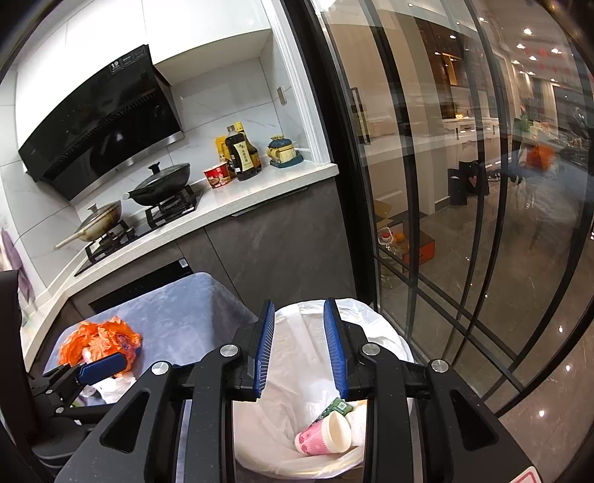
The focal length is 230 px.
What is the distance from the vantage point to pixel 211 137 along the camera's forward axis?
1115 mm

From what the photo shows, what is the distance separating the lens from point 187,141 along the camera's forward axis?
107.8 centimetres

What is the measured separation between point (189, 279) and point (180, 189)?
0.593 meters

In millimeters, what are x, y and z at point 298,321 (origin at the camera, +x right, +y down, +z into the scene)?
(1, 112, 352)

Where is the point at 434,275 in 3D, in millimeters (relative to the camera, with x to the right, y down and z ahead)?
(393, 71, 580)

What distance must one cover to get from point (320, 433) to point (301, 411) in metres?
0.120

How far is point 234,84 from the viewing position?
3.341ft

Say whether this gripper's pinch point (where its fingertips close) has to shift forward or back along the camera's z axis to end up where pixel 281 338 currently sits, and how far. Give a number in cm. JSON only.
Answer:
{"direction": "forward", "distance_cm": 23.0}

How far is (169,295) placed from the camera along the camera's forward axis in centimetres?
48.1

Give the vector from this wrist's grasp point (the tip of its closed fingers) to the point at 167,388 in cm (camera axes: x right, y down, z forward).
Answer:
(-4.3, 0.8, -7.4)

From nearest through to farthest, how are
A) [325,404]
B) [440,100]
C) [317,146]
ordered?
[440,100] → [325,404] → [317,146]

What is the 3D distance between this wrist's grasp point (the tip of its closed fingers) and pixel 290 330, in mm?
247

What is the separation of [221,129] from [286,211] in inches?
28.15

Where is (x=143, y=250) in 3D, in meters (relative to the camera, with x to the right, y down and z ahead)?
(-0.564, 0.002, 0.707)

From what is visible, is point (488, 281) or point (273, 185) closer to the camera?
point (488, 281)

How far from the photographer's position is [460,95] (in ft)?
0.882

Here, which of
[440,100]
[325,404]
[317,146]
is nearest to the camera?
[440,100]

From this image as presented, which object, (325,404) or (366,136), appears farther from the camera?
(366,136)

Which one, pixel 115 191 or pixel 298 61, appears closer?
pixel 298 61

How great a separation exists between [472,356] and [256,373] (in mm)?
702

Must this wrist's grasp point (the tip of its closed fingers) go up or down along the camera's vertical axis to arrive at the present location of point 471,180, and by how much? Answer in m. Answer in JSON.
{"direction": "up", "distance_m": 0.176}

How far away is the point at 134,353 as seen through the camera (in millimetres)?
306

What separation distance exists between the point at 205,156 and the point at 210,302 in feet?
3.334

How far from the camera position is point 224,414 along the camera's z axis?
51 mm

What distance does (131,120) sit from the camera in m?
0.803

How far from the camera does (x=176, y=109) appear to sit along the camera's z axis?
0.973 m

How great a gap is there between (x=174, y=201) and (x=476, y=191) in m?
1.115
